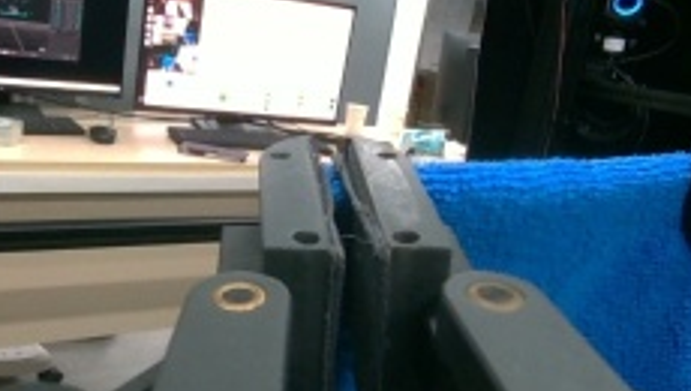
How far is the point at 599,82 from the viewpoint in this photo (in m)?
1.52

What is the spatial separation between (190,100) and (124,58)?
0.694 ft

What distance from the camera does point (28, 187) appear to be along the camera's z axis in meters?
1.19

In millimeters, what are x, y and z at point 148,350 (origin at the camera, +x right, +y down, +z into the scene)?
(-625, 490, 2030)

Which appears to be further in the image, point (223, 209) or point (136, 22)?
point (136, 22)

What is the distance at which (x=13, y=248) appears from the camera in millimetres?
937

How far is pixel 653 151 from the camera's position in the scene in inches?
60.05

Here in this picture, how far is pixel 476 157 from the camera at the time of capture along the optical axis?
5.038 feet

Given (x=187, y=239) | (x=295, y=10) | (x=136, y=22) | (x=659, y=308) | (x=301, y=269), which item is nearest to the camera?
(x=301, y=269)

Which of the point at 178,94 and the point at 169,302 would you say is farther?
the point at 178,94

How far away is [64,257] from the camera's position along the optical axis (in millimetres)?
1340

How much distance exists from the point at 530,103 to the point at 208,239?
817mm

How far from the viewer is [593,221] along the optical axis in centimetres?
17.0

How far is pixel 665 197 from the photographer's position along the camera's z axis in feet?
0.59

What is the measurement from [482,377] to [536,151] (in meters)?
1.54

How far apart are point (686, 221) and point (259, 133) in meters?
1.65

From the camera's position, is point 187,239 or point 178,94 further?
point 178,94

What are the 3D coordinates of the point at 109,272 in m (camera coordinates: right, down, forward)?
(-0.527, 0.172, 1.411)

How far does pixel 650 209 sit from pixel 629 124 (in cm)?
147.1

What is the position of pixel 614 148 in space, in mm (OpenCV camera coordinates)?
(608, -110, 1578)

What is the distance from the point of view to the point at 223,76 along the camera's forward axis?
177.5cm

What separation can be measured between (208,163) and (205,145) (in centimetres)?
11.8

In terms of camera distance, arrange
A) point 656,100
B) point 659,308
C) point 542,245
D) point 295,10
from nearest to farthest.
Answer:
point 542,245
point 659,308
point 656,100
point 295,10
